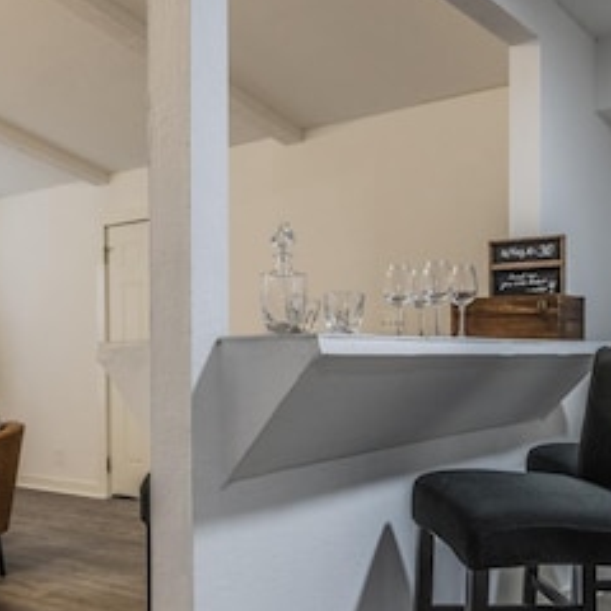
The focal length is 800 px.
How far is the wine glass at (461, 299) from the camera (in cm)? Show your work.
Opposite edges: (462, 263), (462, 337)
Physical size ≈ 20.5 cm
Apparent size = 337 - 263 = 74 px
Distance from the camera = focal length · physical size / apparent size = 800 · 20.5 / 74 = 221.6 cm
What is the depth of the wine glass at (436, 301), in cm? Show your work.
Opposite edges: (437, 259), (434, 335)
Physical size ≈ 20.6 cm
Apparent size = √((437 - 434)² + (335 - 259)²) = 76 px
Distance from the camera = focal length · physical size / apparent size = 800 · 20.6 / 76 = 216.8 cm
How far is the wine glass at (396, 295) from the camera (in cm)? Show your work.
Opposite edges: (397, 264), (394, 334)
Physical size ≈ 18.7 cm
Apparent size = √((397 - 394)² + (334 - 264)²) = 70 px
Distance from the camera = focal length · physical size / apparent size = 800 · 18.7 / 70 = 213.7 cm
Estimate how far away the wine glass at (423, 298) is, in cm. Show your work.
Opposite edges: (420, 262), (423, 336)
Physical size ≈ 19.6 cm
Apparent size = √((423 - 420)² + (336 - 262)²) = 74 px
Distance from the camera = focal length · physical size / apparent size = 800 · 19.6 / 74 = 211.9 cm
